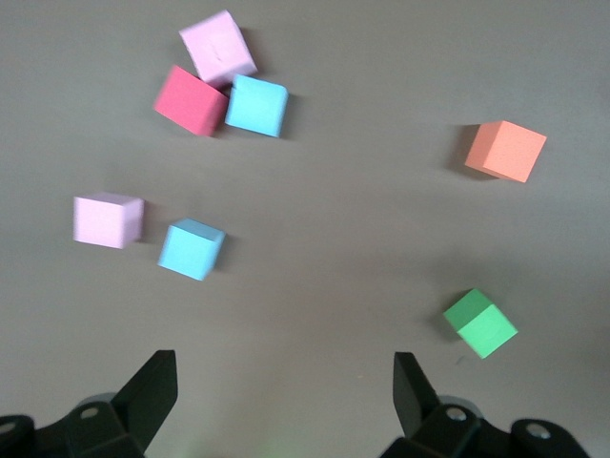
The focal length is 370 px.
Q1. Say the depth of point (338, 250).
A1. Its depth is about 553 mm.

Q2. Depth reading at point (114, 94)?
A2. About 507 mm.

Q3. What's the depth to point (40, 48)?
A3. Its depth is about 494 mm.

